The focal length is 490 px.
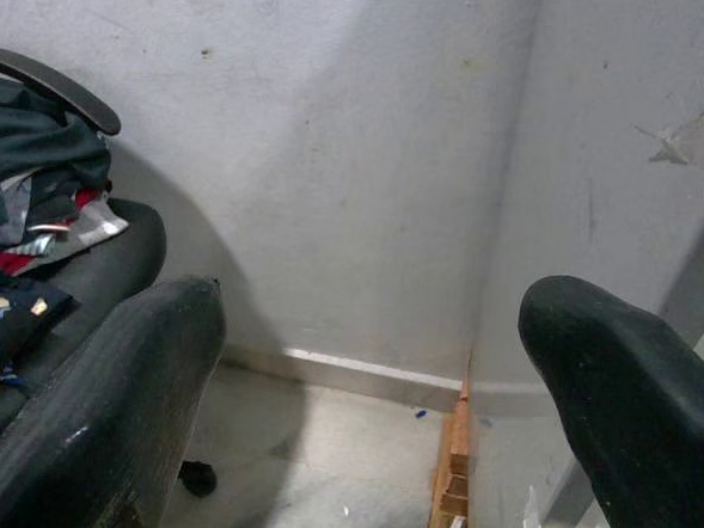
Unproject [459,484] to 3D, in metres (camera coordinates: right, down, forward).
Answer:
(0.158, 0.326, 0.720)

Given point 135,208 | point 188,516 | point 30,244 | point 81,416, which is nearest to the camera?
point 81,416

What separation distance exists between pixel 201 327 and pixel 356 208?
25.30 inches

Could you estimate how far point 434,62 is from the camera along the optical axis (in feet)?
1.873

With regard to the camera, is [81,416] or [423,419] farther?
[423,419]

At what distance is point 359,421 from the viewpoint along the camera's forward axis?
93.1 centimetres

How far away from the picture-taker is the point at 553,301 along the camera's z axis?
0.091m

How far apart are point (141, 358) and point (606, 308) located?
0.072 m

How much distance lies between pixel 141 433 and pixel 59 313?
0.550 metres

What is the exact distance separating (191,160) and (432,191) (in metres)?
0.362

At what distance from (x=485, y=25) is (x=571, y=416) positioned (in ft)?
1.774

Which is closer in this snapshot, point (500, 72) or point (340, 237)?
point (500, 72)

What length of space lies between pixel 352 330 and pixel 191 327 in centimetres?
80.1

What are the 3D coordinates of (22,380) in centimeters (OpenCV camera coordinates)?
(-32.8, 11.6, 47.8)

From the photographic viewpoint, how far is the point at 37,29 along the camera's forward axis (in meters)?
0.672

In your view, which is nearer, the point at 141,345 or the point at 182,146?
the point at 141,345

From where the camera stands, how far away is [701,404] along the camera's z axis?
6.1cm

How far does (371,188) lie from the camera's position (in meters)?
0.696

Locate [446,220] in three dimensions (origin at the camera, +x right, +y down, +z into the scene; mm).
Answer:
(131, -61, 694)

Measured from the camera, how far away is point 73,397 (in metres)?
0.059

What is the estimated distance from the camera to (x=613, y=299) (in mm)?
84

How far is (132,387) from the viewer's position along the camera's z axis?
6.3 cm

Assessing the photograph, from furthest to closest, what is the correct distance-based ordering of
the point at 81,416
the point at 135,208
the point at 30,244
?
the point at 135,208 → the point at 30,244 → the point at 81,416
